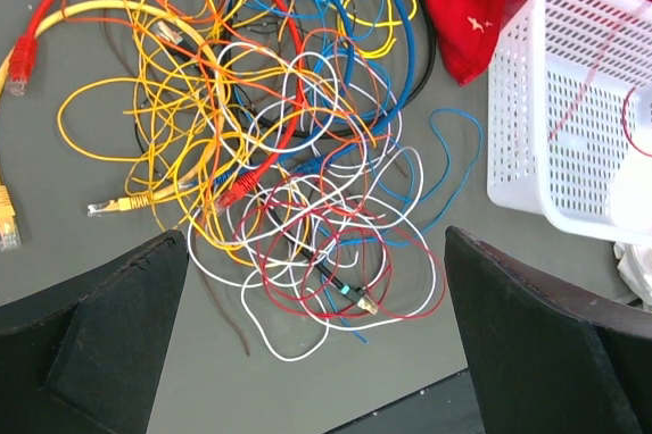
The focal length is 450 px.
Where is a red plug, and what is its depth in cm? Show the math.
Position in the image: (23, 57)
Edges: (13, 95), (28, 36)
Span in pixels = √((28 - 13)² + (95 - 36)²) = 61 px
Actual span ≈ 4.3 cm
Distance = focal length · actual span / span in pixels = 450 · 4.3 / 61 = 31.7 cm
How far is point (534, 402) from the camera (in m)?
0.087
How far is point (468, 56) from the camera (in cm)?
46.5
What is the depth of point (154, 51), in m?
0.356
